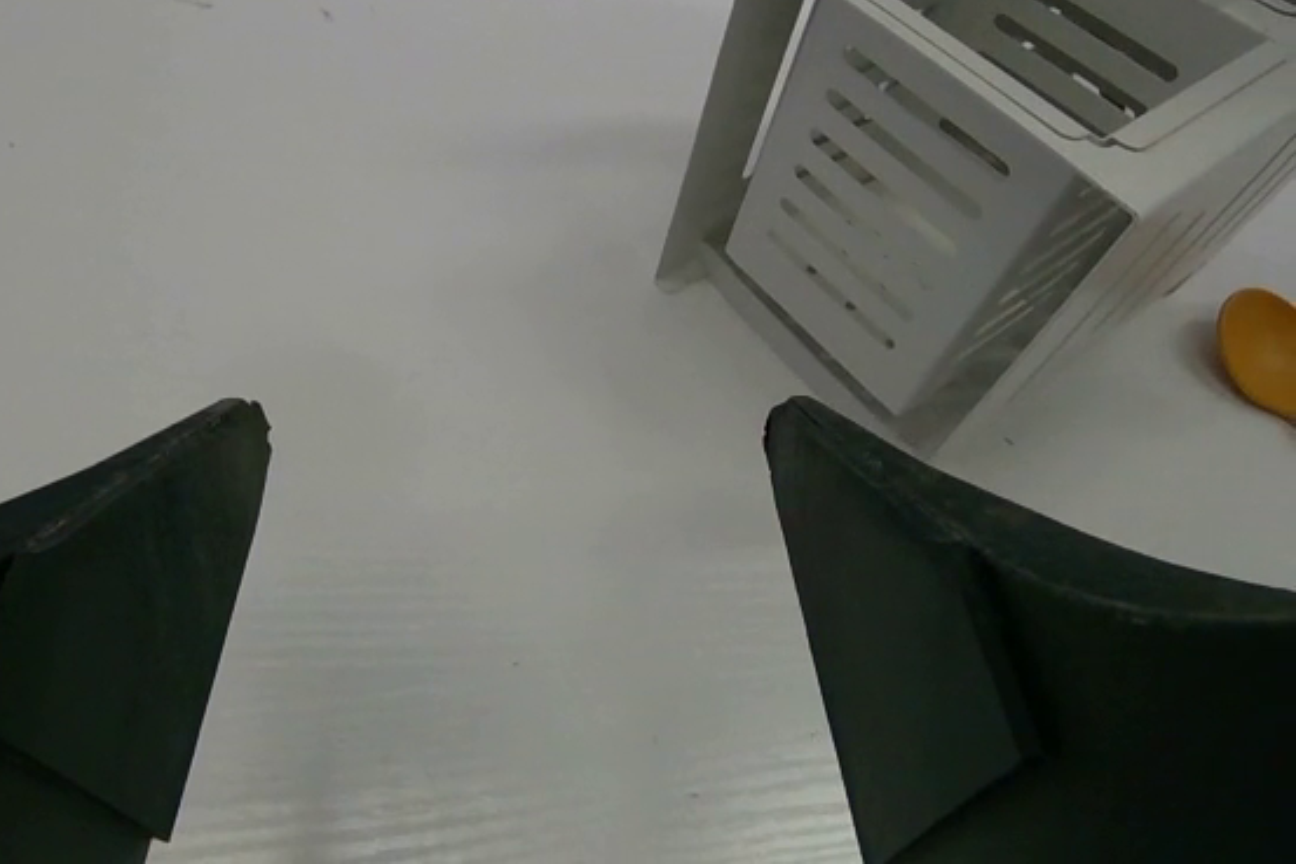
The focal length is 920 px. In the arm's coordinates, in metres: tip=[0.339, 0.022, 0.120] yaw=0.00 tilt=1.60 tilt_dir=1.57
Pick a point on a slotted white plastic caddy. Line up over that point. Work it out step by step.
Slotted white plastic caddy: pixel (1022, 108)
Spot straight below the gripper: (491, 665)
Error right in the picture ≈ 0.102 m
Error up in the picture ≈ 0.068 m
Picture right, in the arm's axes = (cos(yaw), sin(yaw)) = (cos(0.00), sin(0.00)) = (1.000, 0.000)
Picture up, in the arm's axes = (-sin(yaw), cos(yaw)) = (0.000, 1.000)
Move = error right × picture right + error up × picture up = 0.102 × (1.000, 0.000) + 0.068 × (0.000, 1.000) = (0.102, 0.068) m
Target = tip + move = (0.339, 0.022) + (0.102, 0.068) = (0.441, 0.090) m
Distance to move = √(0.102² + 0.068²) = 0.123 m
Lined up to begin with (within 0.02 m)? 0.123 ≥ 0.02, so no
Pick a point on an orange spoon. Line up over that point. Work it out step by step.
Orange spoon: pixel (1257, 319)
Spot straight below the gripper: (491, 665)
Error right in the picture ≈ 0.266 m
Error up in the picture ≈ 0.122 m
Picture right, in the arm's axes = (cos(yaw), sin(yaw)) = (cos(0.00), sin(0.00)) = (1.000, 0.000)
Picture up, in the arm's axes = (-sin(yaw), cos(yaw)) = (0.000, 1.000)
Move = error right × picture right + error up × picture up = 0.266 × (1.000, 0.000) + 0.122 × (0.000, 1.000) = (0.266, 0.122) m
Target = tip + move = (0.339, 0.022) + (0.266, 0.122) = (0.605, 0.144) m
Distance to move = √(0.266² + 0.122²) = 0.293 m
Lined up to begin with (within 0.02 m)? 0.293 ≥ 0.02, so no
